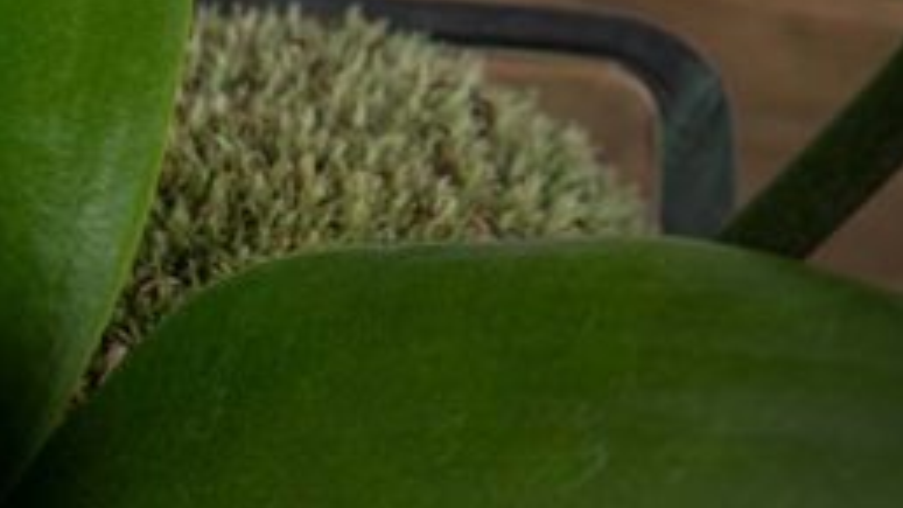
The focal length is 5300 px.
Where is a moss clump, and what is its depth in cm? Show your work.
Position in the image: (348, 159)
Edge pixels: (159, 180), (586, 138)
Span in pixels = √((586 - 159)² + (180 - 138)²) = 429 px
Actual span ≈ 5.7 cm
Depth = focal length · actual span / span in pixels = 5300 · 5.7 / 429 = 70.4 cm
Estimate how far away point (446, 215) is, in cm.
69.8
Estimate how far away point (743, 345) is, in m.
0.523
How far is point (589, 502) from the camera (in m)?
0.519
